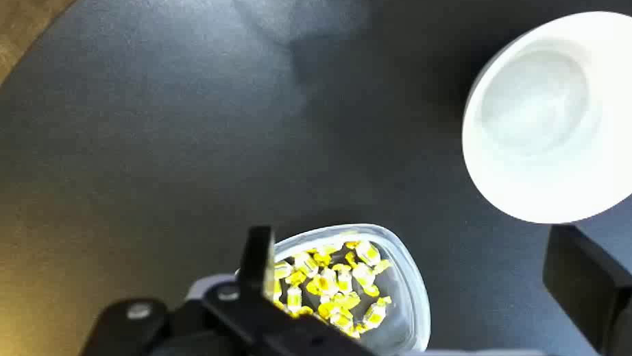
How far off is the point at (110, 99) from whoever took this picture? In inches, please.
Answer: 17.6 in
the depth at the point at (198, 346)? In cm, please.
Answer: 11.1 cm
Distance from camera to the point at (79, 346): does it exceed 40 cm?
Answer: yes
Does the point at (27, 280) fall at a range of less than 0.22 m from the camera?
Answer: no
